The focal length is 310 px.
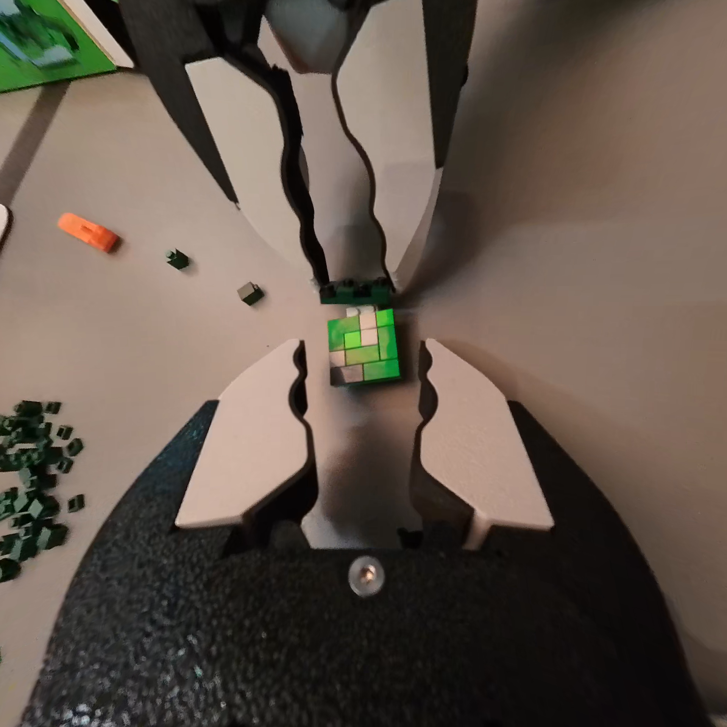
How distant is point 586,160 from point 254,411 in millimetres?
190

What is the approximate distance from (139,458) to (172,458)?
0.137 metres

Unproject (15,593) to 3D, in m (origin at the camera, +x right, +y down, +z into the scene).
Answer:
(-0.200, 0.132, 0.175)

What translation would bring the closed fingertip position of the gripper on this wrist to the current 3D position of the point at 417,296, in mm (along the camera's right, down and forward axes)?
(28, -25, 11)

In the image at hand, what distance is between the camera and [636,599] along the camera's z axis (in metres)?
0.051

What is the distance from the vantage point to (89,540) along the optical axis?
0.562 ft

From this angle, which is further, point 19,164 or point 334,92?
point 19,164

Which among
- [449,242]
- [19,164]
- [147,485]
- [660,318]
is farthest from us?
[19,164]

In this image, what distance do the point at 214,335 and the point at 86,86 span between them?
0.343 m

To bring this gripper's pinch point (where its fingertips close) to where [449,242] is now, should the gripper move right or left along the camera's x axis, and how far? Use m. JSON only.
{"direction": "right", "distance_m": 0.045}

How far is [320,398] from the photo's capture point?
156 millimetres

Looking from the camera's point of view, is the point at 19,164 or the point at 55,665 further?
the point at 19,164

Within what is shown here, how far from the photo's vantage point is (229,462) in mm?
73

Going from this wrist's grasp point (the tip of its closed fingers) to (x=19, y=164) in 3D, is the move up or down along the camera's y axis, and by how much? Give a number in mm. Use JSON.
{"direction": "up", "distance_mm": 189}

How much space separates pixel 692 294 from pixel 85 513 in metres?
0.320

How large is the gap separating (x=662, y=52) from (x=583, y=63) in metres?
0.034

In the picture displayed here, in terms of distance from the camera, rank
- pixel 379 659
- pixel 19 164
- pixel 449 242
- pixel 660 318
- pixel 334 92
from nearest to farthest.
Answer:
pixel 379 659 → pixel 334 92 → pixel 660 318 → pixel 449 242 → pixel 19 164

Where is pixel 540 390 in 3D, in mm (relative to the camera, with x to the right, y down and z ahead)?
(75, 11, 130)

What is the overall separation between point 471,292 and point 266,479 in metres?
0.125

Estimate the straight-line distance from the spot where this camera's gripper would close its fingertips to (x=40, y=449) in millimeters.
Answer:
210

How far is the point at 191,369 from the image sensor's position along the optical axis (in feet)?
0.599

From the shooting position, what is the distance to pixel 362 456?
5.63 inches

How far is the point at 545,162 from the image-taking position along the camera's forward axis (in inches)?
6.06

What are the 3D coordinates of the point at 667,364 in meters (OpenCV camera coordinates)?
(0.119, 0.000, 0.120)

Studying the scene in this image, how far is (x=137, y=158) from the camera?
0.826 ft

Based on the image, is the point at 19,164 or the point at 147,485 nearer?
the point at 147,485

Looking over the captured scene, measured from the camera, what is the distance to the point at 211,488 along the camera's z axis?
0.067 metres
